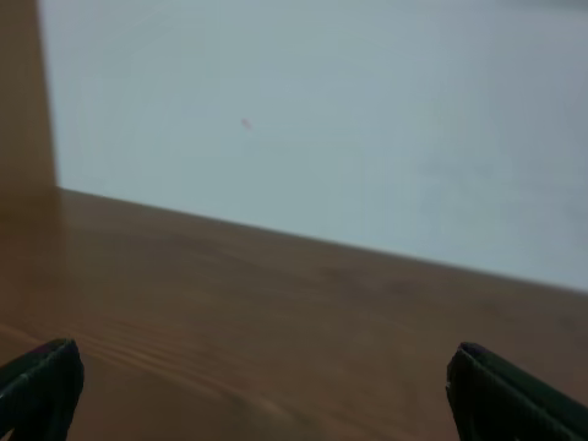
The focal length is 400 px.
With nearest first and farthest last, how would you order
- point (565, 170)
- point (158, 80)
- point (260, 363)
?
point (260, 363)
point (565, 170)
point (158, 80)

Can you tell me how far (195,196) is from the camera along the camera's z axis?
670 mm

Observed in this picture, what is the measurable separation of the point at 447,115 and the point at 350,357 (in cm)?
34.6

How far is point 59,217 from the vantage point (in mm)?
604

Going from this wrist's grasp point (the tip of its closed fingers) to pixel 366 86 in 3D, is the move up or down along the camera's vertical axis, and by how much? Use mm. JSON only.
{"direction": "up", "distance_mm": 218}

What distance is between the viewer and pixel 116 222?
0.617 metres

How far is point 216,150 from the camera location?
632mm

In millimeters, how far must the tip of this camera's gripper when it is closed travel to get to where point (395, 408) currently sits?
305

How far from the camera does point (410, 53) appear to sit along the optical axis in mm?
532

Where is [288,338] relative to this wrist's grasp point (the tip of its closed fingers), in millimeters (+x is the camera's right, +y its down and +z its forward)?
(2, 90, 324)

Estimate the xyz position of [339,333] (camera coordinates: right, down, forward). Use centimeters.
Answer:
(4.9, 12.3, 43.7)

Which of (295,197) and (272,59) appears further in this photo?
(295,197)

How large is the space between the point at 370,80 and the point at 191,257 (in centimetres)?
34.6

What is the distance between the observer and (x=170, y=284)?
47.9cm

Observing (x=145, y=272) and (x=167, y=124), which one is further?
(x=167, y=124)

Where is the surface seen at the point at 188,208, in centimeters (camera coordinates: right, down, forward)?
(-18.5, -2.0, 68.1)

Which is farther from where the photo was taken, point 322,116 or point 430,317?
point 322,116

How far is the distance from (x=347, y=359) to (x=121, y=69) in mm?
549

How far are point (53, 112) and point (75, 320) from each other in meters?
0.448

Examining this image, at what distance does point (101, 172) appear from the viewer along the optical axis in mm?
692

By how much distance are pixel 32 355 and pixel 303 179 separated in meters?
0.554

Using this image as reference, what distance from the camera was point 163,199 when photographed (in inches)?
26.94

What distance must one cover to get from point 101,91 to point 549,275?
752mm

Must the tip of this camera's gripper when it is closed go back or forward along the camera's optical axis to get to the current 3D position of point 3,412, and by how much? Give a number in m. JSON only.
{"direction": "back", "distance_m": 0.030}

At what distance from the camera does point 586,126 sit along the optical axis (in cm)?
52.7

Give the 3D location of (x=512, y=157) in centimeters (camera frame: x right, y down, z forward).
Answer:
(29.1, -8.4, 55.3)

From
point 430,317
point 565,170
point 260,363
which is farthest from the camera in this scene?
point 565,170
